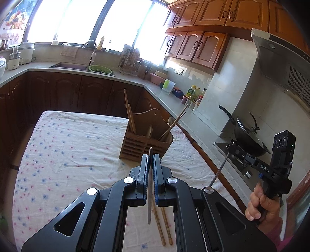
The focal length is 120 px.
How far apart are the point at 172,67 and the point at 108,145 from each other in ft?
6.06

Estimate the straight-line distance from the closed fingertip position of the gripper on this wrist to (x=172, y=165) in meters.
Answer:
0.36

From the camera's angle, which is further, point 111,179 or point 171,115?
point 171,115

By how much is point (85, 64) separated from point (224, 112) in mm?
1763

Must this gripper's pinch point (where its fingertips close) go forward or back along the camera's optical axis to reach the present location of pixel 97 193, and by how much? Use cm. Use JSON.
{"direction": "back", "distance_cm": 7.1}

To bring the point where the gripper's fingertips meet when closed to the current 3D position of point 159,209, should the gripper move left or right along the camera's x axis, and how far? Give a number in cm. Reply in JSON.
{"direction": "right", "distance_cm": 3.0}

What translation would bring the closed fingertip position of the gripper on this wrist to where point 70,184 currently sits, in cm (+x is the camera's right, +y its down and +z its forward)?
(-20.9, 11.7, 10.8)

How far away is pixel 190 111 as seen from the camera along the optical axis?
1099 mm

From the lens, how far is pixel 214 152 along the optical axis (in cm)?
57.8

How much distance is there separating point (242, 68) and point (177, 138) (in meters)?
0.78

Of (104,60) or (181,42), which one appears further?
(104,60)

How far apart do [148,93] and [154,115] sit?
0.90 metres

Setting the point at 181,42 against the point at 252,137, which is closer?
the point at 252,137

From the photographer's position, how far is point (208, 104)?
95.8 centimetres

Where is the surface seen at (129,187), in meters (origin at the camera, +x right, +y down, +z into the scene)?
(-0.013, 0.039, 0.071)

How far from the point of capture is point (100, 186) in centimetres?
28.0

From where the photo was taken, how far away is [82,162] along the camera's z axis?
1.044 ft

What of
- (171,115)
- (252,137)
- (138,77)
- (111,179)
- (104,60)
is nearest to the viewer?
(111,179)

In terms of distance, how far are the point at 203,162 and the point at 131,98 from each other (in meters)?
1.10

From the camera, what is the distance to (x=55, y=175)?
0.768 feet

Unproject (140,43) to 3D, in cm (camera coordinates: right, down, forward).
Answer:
(-14.0, -139.4, 163.5)

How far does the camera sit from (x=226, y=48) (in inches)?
29.13

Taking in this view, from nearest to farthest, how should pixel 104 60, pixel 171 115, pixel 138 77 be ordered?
pixel 171 115 < pixel 104 60 < pixel 138 77

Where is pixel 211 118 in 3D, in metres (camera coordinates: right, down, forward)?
(0.529, -0.072, 0.924)

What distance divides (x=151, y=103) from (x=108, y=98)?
51.1 centimetres

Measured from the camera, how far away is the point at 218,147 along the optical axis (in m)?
0.62

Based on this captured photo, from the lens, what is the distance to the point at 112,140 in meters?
0.46
